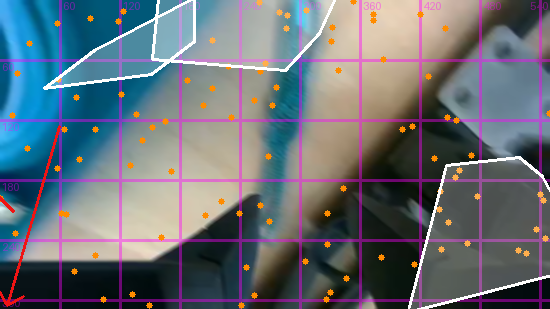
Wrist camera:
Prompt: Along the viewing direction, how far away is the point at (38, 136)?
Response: 15.4 cm

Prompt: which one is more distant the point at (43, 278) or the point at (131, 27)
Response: the point at (131, 27)

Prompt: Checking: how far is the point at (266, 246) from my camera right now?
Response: 20.2 cm

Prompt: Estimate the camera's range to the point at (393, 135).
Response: 18.0 cm

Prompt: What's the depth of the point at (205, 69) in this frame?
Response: 15.8 cm

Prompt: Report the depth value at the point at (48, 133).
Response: 15.5 cm

